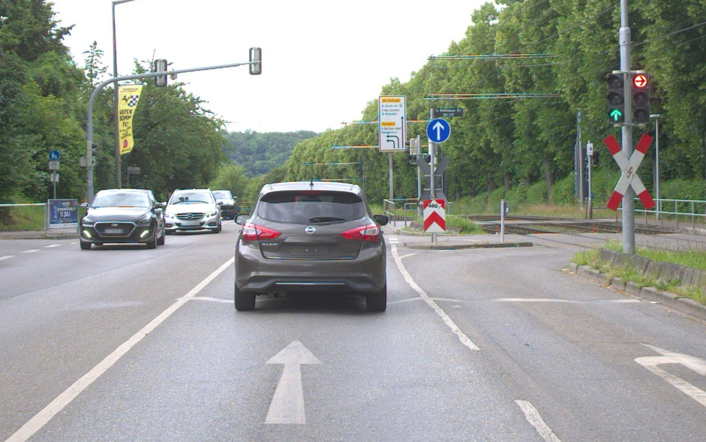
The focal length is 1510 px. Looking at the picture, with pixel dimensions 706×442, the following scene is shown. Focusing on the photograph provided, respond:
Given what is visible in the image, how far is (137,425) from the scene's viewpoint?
31.1ft

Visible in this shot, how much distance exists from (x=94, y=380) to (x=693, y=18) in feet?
145

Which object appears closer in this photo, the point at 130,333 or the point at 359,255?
the point at 130,333

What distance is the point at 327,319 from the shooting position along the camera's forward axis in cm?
1668

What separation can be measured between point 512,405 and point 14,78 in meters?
44.9

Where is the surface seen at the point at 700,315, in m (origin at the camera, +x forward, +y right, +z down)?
(17.65, 4.05, 1.09)

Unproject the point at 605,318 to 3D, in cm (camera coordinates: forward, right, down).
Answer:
(1711, 286, 109)

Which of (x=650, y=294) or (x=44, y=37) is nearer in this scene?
(x=650, y=294)

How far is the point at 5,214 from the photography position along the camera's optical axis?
49.8 m

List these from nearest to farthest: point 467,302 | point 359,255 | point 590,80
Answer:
point 359,255, point 467,302, point 590,80

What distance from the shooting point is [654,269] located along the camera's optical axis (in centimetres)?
2233

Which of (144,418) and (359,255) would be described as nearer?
(144,418)

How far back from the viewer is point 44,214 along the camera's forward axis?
56.4 m

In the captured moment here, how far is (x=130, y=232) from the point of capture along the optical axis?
35397mm

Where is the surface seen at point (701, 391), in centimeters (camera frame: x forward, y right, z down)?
(1103, 254, 124)

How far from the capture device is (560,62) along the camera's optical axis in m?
77.8

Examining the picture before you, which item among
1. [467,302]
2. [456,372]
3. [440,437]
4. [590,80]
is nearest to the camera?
[440,437]

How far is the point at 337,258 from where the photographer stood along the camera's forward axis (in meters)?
16.7

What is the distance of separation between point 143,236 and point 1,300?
15.3 meters

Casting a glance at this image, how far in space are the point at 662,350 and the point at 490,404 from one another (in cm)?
398

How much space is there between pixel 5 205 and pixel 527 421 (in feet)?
138

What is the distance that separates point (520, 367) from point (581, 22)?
58869mm

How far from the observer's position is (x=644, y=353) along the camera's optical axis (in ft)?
44.4
